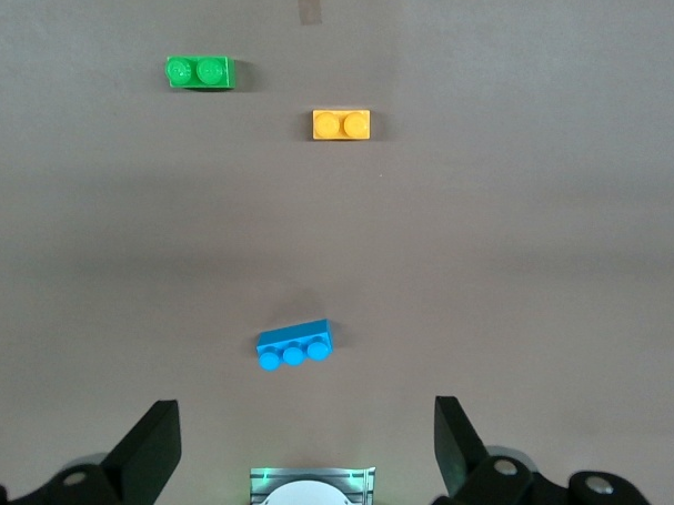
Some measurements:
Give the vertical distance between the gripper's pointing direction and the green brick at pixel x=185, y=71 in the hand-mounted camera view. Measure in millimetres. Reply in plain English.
Aligning the fingers with the green brick at pixel x=185, y=71, as seen in the wrist camera, takes a vertical move of 214mm up.
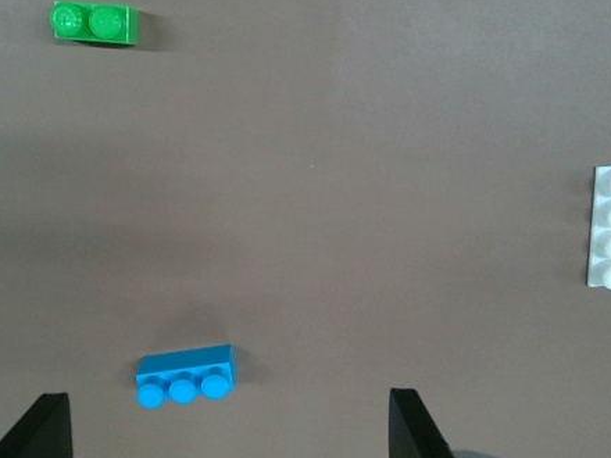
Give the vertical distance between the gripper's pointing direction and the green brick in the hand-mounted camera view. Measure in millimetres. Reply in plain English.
Aligning the fingers with the green brick, as seen in the wrist camera, takes a vertical move of 182mm up.
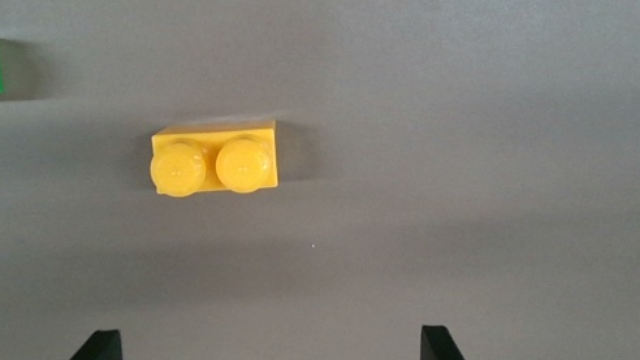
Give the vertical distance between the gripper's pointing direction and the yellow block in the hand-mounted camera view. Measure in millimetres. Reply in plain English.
Aligning the fingers with the yellow block, as seen in the wrist camera, takes a vertical move of 50mm up.
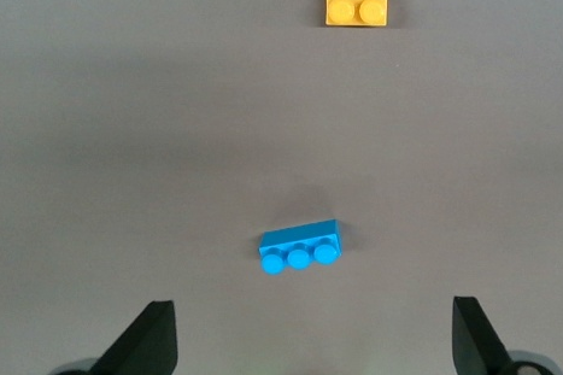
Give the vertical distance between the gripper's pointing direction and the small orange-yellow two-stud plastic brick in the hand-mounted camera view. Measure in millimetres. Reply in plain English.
Aligning the fingers with the small orange-yellow two-stud plastic brick, as seen in the wrist camera, takes a vertical move of 156mm up.
